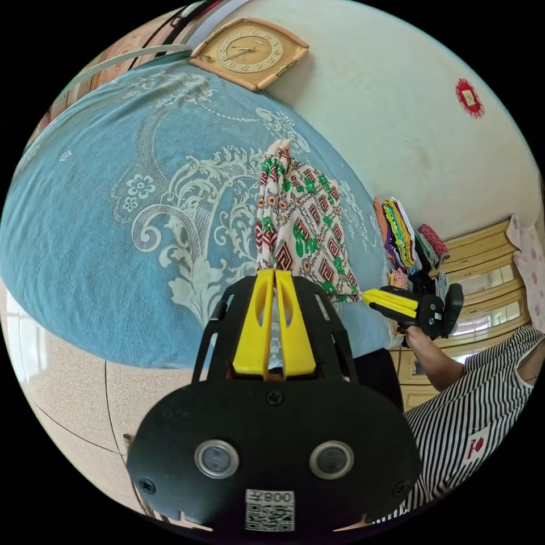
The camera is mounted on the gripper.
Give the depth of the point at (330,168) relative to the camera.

60.4 cm

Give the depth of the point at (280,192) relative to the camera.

30.3 cm

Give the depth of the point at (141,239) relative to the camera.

15.1 cm

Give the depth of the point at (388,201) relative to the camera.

95.3 cm

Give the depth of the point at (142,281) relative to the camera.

14.4 cm

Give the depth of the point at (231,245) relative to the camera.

23.4 cm

